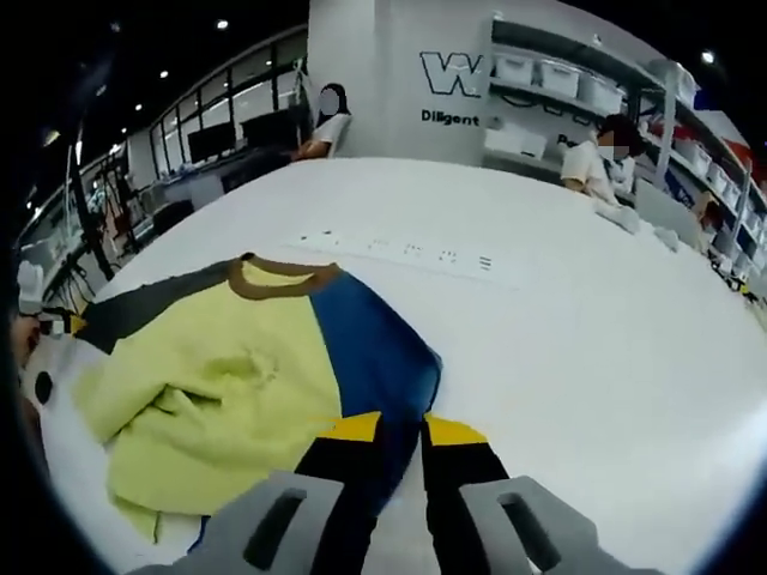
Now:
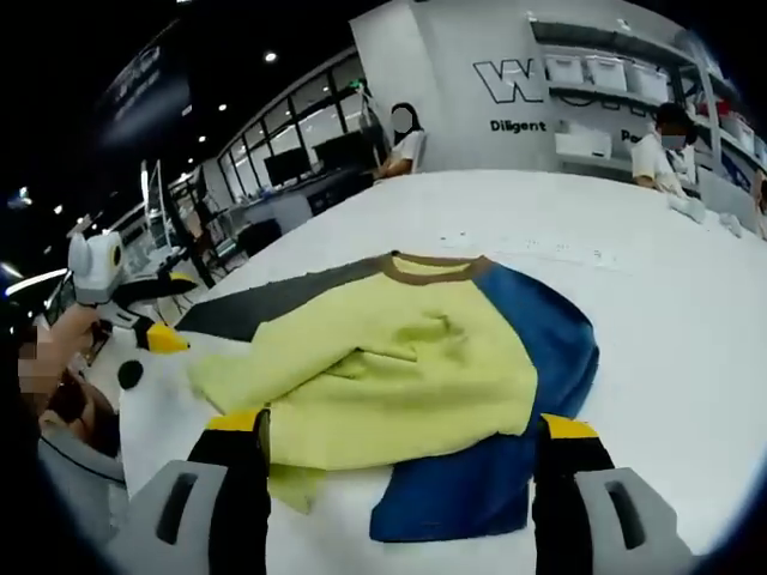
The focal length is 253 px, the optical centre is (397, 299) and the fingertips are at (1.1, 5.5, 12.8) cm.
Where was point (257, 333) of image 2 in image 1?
[113, 352]
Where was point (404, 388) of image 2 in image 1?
[200, 438]
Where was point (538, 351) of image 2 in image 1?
[354, 396]
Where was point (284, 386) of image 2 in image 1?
[121, 418]
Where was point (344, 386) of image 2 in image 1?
[160, 424]
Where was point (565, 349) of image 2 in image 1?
[389, 401]
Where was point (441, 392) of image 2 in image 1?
[233, 446]
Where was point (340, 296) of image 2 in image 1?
[186, 309]
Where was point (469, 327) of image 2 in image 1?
[284, 360]
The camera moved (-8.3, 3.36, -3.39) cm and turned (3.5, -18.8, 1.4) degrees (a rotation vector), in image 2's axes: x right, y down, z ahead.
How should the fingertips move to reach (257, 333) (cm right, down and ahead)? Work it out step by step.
Match in image 1: (113, 352)
Lens distortion: too large to triangulate
Depth ~ 25.9 cm
Right of the camera ~ -16.3 cm
Down from the camera ~ 3.9 cm
From the fingertips = (right, down, depth) - fingertips = (-16.3, 3.9, 25.9) - (1.1, 5.5, 12.8) = (-17.4, -1.6, 13.1) cm
Would closing now pinch that exact spot? no
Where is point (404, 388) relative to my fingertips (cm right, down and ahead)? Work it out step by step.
Match in image 1: (200, 438)
Lens distortion: too large to triangulate
Depth ~ 15.7 cm
Right of the camera ~ 0.4 cm
Down from the camera ~ 5.8 cm
From the fingertips = (right, down, depth) - fingertips = (0.4, 5.8, 15.7) - (1.1, 5.5, 12.8) = (-0.7, 0.3, 2.9) cm
Would closing now pinch that exact spot? no
